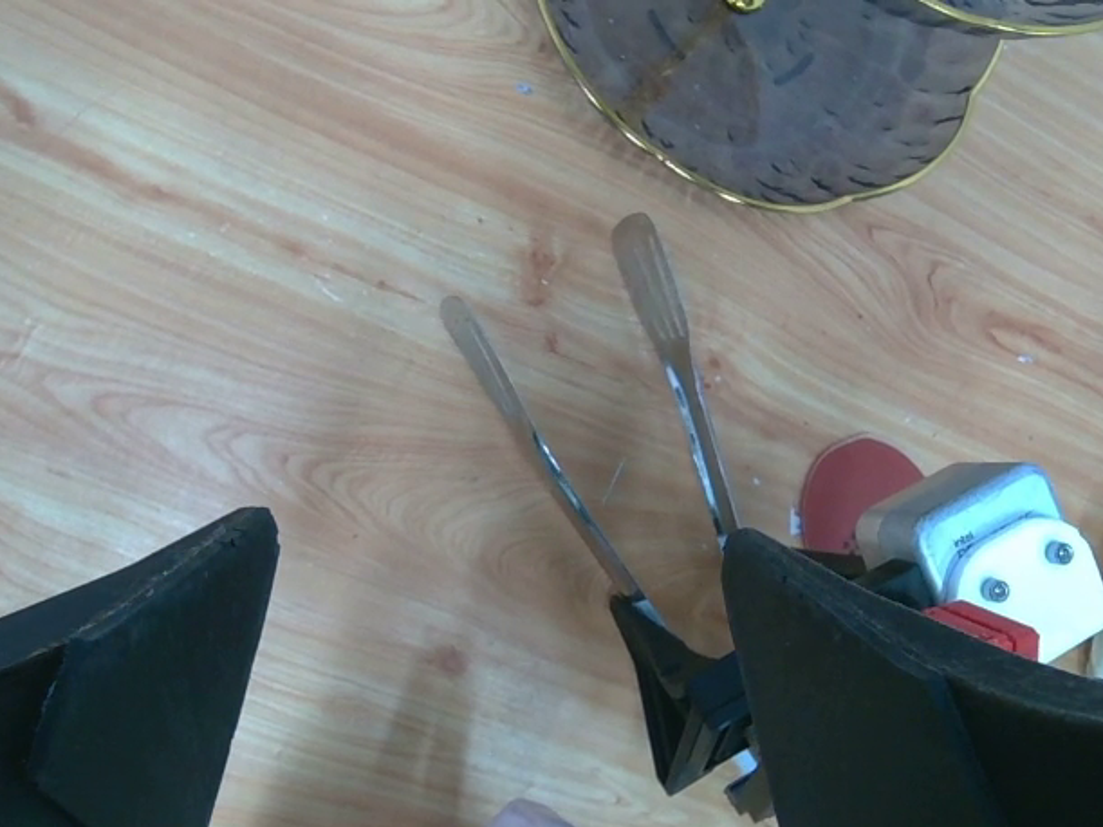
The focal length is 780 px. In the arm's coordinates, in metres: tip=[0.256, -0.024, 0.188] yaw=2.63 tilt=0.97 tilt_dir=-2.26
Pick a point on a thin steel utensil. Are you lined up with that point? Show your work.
Thin steel utensil: at (638, 244)
Where the gripper would land if it went straight down: (395, 516)
Offset right in the image ≈ 0.104 m
Offset up in the image ≈ 0.123 m
Image right, in the arm's axes = (cos(yaw), sin(yaw)) = (cos(2.63), sin(2.63)) = (-0.872, 0.490)
Image up, in the arm's axes = (-sin(yaw), cos(yaw)) = (-0.490, -0.872)
Move = offset right × image right + offset up × image up = 0.104 × (-0.872, 0.490) + 0.123 × (-0.490, -0.872) = (-0.151, -0.056) m
Goal = tip + move = (0.256, -0.024) + (-0.151, -0.056) = (0.105, -0.080) m
Length of the move = √((-0.151)² + (-0.056)²) = 0.161 m
Lined up (within 0.02 m)? 0.161 ≥ 0.02, so no
